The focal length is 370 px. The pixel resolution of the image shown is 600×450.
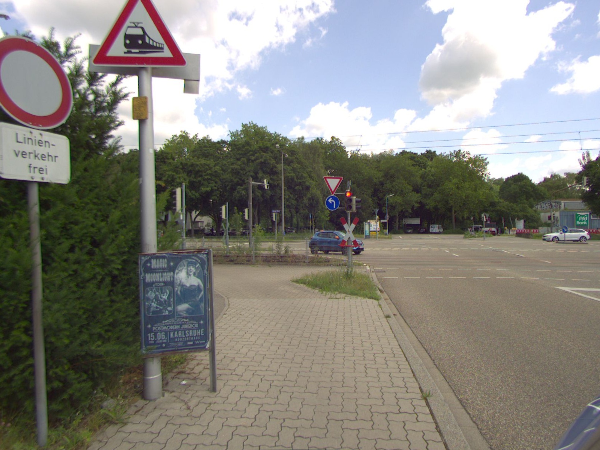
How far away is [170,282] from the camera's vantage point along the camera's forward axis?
10631mm

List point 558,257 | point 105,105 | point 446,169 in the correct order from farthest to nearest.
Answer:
1. point 446,169
2. point 558,257
3. point 105,105

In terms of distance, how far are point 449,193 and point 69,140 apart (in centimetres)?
7902

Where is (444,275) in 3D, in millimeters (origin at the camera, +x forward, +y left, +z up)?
(12185, -4706, -1603)

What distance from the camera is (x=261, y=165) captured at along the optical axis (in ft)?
170

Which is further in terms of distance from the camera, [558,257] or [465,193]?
[465,193]

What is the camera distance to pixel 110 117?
3.45 meters

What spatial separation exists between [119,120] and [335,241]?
66.1 feet

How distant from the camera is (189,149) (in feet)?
239

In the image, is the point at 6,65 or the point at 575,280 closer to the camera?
the point at 6,65

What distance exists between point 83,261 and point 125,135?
4.30 ft

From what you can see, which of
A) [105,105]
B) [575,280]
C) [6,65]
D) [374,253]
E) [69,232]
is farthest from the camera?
[374,253]

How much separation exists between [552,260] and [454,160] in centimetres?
6477

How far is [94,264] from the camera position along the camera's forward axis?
10.1 ft

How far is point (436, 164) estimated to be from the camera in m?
76.9

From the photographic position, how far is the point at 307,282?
34.2ft

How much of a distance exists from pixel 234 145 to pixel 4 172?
62363 mm

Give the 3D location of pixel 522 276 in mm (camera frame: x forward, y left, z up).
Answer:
(11462, -6829, -1522)

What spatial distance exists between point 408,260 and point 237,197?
3507cm

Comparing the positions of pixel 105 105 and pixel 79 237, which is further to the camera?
pixel 105 105

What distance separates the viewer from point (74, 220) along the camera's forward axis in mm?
3087

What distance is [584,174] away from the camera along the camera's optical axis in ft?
150

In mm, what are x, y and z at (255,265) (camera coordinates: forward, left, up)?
(16659, 2006, -1725)
